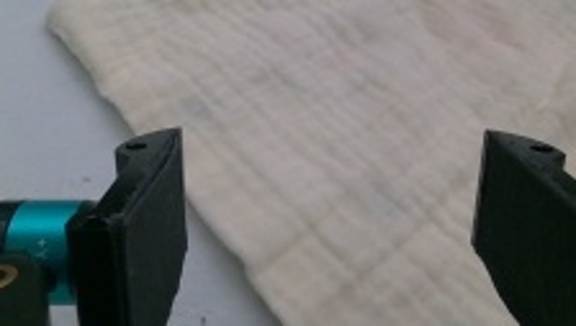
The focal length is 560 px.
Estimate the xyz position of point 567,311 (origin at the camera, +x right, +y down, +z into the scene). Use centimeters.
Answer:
(3.8, 2.0, 7.7)

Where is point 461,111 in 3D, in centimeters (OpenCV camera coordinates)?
(6.7, -2.0, 21.6)

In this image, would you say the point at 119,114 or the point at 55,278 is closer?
the point at 55,278

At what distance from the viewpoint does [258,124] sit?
0.653ft

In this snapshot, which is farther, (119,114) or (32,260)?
(119,114)

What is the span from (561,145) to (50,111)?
0.188 meters

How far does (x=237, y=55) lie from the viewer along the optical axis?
21.9 cm

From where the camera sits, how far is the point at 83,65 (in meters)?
0.205

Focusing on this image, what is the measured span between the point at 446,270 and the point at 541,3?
0.161 meters

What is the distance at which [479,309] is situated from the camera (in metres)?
0.169

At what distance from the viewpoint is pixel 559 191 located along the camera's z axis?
0.265 ft

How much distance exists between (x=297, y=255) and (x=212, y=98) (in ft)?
0.225

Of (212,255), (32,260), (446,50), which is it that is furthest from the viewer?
(446,50)

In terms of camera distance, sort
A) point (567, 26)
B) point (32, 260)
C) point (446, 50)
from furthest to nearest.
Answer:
1. point (567, 26)
2. point (446, 50)
3. point (32, 260)

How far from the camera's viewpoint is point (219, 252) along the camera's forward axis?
0.552 feet

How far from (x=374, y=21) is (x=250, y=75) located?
6.6 cm

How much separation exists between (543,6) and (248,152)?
0.559 ft

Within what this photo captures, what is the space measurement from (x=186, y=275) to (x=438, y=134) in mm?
105

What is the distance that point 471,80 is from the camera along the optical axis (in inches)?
8.96

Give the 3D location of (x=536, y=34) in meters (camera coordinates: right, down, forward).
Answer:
(0.112, -0.058, 0.252)

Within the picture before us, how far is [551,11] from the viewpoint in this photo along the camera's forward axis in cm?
26.4

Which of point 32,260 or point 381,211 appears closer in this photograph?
point 32,260

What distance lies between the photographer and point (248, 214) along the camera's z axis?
6.98 inches
